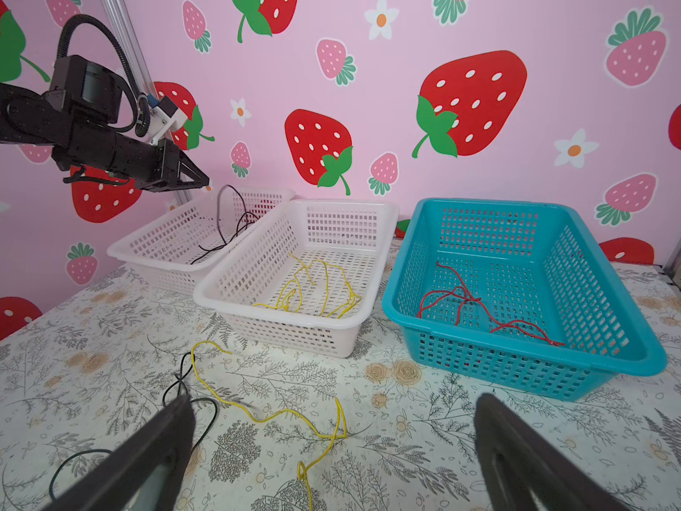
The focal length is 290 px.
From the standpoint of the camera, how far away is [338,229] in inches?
25.49

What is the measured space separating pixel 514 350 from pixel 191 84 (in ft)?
2.859

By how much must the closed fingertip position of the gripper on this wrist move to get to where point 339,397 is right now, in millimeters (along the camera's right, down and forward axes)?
(1, 123, 279)

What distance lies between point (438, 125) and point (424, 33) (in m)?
0.151

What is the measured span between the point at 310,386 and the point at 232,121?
2.140ft

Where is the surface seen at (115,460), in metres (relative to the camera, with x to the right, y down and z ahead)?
(-0.053, 0.045, 0.067)

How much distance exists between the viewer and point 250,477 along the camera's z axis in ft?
1.019

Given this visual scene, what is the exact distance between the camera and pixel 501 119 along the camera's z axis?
0.531 meters

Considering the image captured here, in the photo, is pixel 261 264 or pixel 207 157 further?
pixel 207 157

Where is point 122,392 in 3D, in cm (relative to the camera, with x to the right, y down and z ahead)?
(-31.5, 18.5, 41.0)

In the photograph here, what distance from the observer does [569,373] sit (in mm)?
301

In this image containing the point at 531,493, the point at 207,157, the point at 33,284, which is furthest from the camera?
the point at 207,157

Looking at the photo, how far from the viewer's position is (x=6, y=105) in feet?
0.978

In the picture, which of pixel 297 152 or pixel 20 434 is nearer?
pixel 20 434

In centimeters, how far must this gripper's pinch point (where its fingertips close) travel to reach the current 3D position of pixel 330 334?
27.7

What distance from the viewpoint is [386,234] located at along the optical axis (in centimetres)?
49.7

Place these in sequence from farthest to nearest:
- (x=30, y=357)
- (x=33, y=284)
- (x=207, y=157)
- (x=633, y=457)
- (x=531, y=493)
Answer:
(x=207, y=157) → (x=33, y=284) → (x=30, y=357) → (x=633, y=457) → (x=531, y=493)

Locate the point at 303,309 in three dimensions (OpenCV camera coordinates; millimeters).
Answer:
(-66, 89, 506)

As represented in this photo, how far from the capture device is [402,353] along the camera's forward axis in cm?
41.9

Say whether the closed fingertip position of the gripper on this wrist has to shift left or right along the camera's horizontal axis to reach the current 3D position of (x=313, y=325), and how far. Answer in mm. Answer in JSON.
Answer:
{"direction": "left", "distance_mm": 29}

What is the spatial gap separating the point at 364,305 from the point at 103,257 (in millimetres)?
749

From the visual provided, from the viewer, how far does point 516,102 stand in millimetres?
511

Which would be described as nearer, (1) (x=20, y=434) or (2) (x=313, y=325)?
(2) (x=313, y=325)

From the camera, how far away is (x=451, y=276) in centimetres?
54.8

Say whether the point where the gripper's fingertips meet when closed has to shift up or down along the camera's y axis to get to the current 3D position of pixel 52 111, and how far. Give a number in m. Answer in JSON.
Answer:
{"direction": "up", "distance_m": 0.211}

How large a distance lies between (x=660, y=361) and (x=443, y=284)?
288mm

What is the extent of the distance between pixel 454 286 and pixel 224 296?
39.6cm
